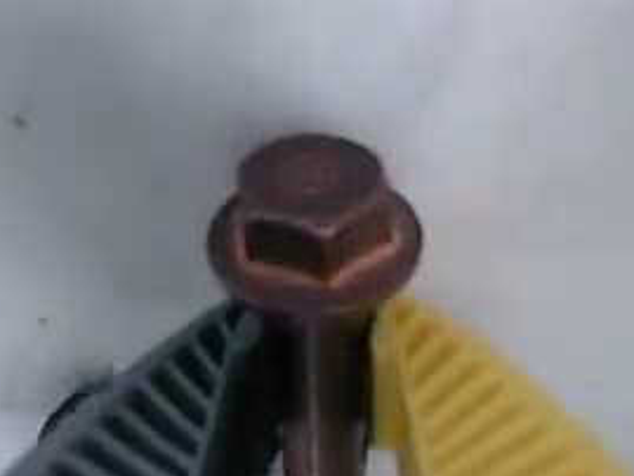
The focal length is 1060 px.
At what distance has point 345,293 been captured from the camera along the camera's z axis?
10.5cm

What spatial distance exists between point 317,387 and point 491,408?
0.069 feet

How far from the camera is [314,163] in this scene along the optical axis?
0.107 metres

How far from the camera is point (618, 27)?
106 millimetres

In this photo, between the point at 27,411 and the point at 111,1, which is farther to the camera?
the point at 27,411

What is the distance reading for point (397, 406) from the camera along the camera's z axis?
0.113 metres

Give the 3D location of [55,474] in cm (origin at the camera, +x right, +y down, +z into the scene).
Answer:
(-2.3, 2.1, 9.9)

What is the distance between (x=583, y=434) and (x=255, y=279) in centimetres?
3.5

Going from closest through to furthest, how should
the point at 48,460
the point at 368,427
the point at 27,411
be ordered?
the point at 48,460
the point at 368,427
the point at 27,411

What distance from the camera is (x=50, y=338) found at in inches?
5.76

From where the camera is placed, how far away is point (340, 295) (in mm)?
105

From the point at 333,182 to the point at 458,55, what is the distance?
2.0cm

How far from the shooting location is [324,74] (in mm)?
114

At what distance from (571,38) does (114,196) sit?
2.24 inches

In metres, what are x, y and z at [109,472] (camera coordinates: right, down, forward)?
(-0.019, 0.021, 0.101)

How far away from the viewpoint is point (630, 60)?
108 mm

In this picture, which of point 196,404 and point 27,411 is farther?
point 27,411
